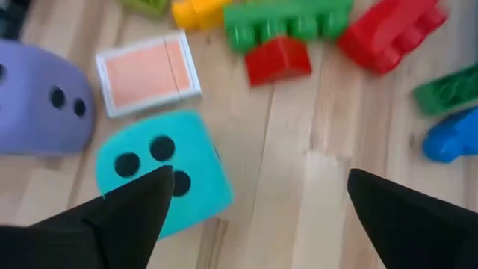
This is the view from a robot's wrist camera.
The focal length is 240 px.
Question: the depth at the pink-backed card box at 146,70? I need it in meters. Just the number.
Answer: 0.233

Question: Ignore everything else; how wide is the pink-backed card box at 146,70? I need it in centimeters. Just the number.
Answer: 8.9

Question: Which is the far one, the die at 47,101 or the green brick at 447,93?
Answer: green brick

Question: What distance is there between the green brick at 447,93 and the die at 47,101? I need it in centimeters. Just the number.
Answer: 34.8

